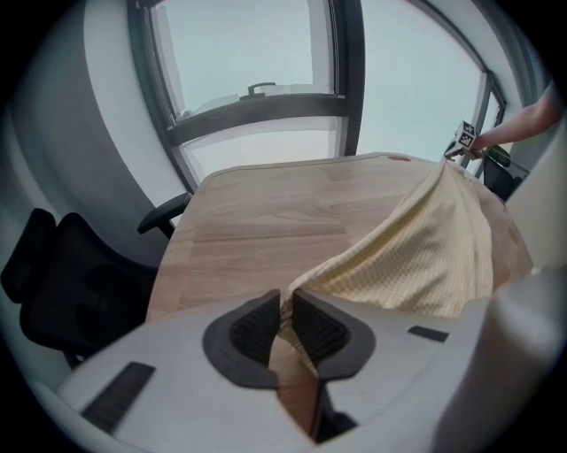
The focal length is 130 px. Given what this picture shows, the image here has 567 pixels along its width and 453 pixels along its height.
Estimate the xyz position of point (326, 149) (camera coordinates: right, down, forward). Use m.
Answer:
(0.236, -0.432, 0.672)

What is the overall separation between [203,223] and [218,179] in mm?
183

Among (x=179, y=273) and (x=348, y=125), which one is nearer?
(x=179, y=273)

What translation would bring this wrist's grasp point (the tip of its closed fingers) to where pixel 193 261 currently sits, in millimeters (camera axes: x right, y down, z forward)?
(-153, 4, 73)

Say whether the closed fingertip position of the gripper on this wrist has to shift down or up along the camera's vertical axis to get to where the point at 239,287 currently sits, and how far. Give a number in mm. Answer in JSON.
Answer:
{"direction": "down", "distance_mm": 25}

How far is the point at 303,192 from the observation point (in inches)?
10.60

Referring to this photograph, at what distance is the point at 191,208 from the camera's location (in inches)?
10.92

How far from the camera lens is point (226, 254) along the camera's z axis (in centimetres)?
18.8

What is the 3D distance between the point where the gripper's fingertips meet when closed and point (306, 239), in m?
0.092

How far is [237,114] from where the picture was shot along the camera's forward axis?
0.472m

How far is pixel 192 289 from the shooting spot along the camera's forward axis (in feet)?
0.501

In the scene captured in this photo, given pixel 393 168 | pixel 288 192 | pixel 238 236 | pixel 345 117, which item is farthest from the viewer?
pixel 345 117

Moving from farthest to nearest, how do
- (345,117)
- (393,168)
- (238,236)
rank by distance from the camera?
(345,117), (393,168), (238,236)

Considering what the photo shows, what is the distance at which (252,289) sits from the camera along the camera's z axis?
15.1cm

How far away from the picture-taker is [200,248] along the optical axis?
7.84 inches

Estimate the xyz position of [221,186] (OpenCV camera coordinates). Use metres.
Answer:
(-0.169, -0.105, 0.327)

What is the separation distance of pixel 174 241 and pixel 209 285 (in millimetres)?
133

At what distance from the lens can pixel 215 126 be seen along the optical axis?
0.491m

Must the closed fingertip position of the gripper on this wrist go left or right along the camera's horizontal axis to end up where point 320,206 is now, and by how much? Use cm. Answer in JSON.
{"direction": "right", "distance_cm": 5.7}

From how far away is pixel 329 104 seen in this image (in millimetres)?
466

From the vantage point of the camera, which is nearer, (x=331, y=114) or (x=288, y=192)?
(x=288, y=192)

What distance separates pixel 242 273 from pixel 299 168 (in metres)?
0.298

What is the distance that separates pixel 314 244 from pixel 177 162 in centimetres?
76.2

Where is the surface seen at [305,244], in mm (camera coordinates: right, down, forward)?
(29, 28, 187)

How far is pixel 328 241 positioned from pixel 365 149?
33.71 inches

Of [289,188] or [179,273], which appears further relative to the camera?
[289,188]

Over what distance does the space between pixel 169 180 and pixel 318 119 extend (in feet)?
2.564
